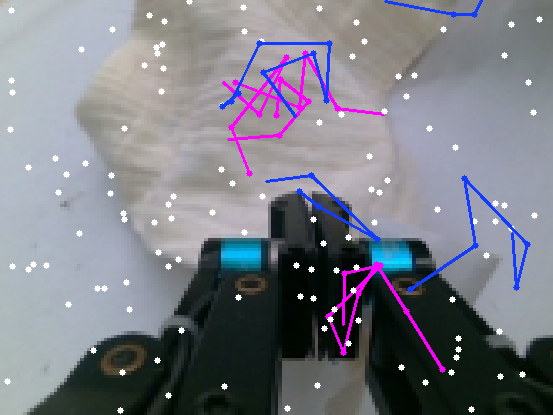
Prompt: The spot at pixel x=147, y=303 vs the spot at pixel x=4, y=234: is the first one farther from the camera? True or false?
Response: false

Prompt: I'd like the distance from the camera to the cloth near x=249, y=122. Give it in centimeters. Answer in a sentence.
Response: Measured from the camera, the cloth near x=249, y=122 is 18.1 cm away.

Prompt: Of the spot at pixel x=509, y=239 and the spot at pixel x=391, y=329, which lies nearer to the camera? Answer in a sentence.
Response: In the comparison between the spot at pixel x=509, y=239 and the spot at pixel x=391, y=329, the closer to the camera is the spot at pixel x=391, y=329.

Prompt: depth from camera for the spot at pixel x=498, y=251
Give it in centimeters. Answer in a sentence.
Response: The camera sees the spot at pixel x=498, y=251 at a depth of 17.4 cm.

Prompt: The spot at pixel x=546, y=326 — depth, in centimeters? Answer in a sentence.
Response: In camera coordinates, the spot at pixel x=546, y=326 has a depth of 15.5 cm.

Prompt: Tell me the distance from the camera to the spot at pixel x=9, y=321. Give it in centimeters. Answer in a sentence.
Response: The spot at pixel x=9, y=321 lies at roughly 17.5 cm from the camera.

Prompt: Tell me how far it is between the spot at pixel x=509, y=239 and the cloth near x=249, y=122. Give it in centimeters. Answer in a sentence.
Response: The distance from the spot at pixel x=509, y=239 to the cloth near x=249, y=122 is 13.4 cm.

